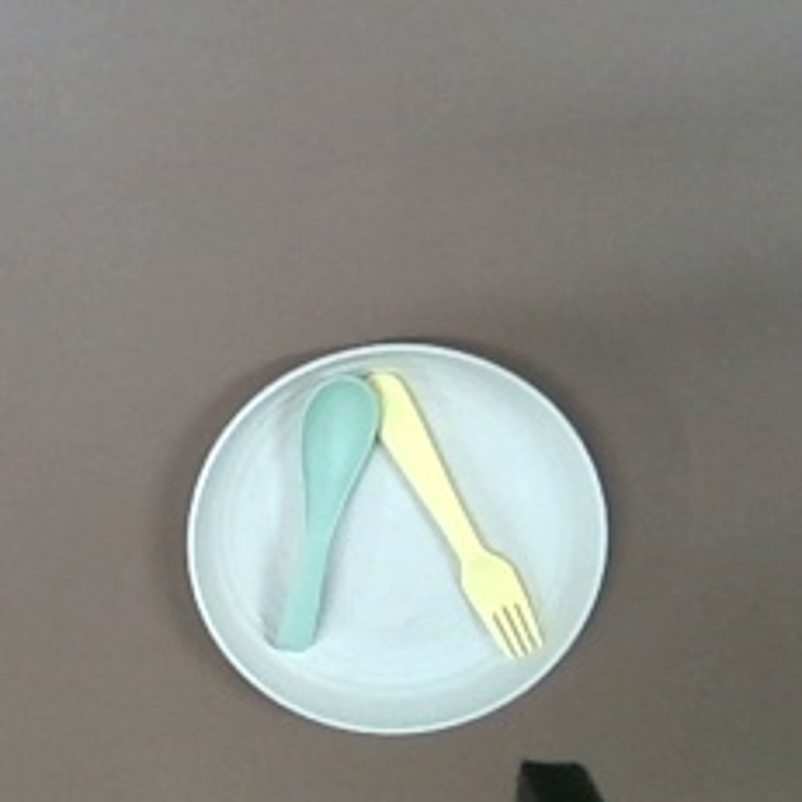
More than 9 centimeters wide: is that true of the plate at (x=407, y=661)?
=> yes
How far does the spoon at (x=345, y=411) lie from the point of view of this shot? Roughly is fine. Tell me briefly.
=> In camera coordinates, the spoon at (x=345, y=411) has a depth of 64 centimeters.
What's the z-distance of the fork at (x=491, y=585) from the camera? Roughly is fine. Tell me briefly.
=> From the lens, the fork at (x=491, y=585) is about 66 centimeters away.
